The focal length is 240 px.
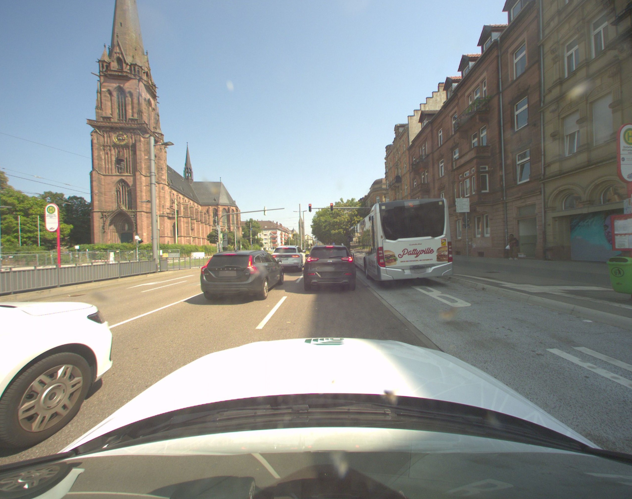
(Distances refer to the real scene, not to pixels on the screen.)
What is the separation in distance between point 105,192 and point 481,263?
76.6 meters

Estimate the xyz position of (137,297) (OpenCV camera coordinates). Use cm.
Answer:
(-607, 162, 837)

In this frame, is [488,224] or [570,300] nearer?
[570,300]

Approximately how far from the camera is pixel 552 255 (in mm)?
13753

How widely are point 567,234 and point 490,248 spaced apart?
17.1 feet

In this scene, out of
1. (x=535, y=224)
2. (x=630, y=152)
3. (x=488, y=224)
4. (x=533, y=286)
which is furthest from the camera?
(x=488, y=224)

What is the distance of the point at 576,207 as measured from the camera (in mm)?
13041

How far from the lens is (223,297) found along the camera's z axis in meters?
7.01

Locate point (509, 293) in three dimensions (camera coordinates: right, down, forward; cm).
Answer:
(502, 112, 615)

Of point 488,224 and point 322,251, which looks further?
point 488,224

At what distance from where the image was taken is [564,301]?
4.83 meters

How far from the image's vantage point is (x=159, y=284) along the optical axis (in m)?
11.6

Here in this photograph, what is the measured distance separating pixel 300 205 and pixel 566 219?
126 ft

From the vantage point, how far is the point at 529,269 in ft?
36.1

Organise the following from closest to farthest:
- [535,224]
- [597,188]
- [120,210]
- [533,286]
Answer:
[533,286] < [597,188] < [535,224] < [120,210]

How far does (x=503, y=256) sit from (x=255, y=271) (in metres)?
18.7

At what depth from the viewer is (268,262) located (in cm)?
817

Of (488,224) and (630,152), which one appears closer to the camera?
(630,152)

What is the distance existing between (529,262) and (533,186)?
17.0ft

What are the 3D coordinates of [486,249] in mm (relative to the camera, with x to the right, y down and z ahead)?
(13798, -47, 19210)

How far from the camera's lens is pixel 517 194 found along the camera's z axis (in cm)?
1624

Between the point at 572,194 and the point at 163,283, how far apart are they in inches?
894

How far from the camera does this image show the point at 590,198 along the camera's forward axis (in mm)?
11781
